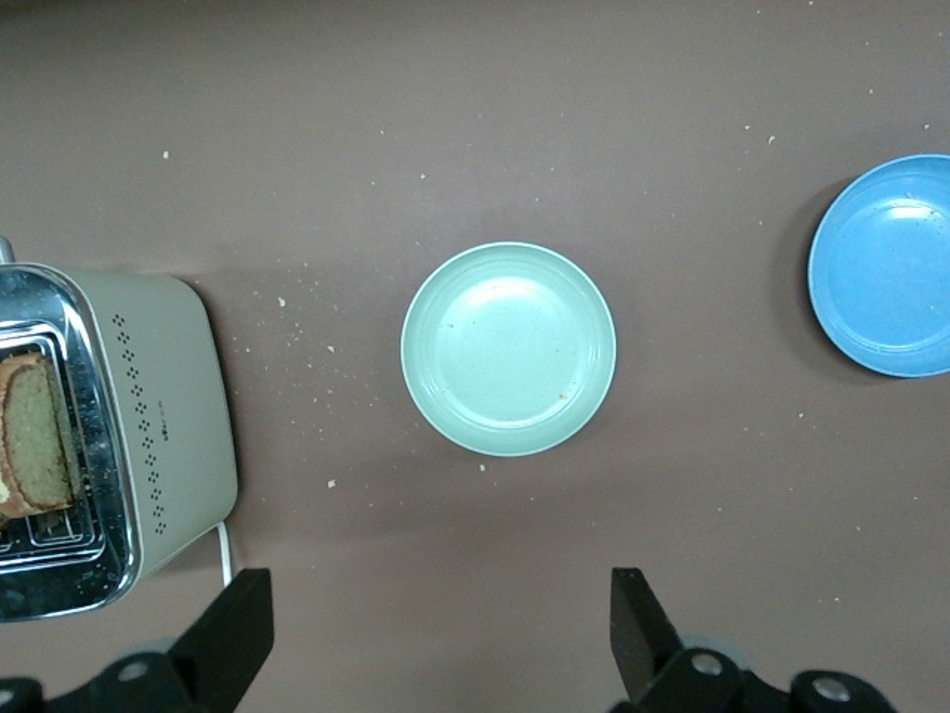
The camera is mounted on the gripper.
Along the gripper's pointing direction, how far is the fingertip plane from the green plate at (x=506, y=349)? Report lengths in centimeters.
38.4 centimeters or so.
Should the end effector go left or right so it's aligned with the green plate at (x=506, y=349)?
The green plate at (x=506, y=349)? right.
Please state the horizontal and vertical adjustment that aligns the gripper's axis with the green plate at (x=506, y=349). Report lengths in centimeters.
You'd move 3.5 centimeters to the right and 4.1 centimeters up.
